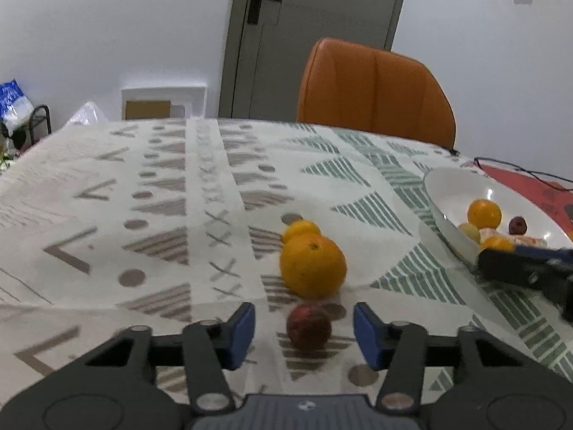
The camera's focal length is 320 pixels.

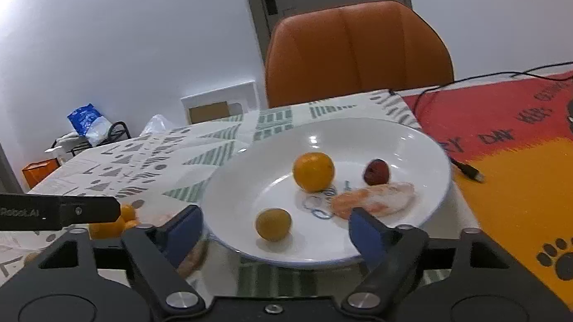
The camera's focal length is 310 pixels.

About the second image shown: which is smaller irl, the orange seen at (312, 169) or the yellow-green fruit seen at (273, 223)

the yellow-green fruit

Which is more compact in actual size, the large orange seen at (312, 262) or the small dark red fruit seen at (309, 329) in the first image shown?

the small dark red fruit

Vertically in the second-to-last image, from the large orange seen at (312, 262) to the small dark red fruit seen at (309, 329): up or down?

down

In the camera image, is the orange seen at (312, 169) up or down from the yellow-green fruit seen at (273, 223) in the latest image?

up

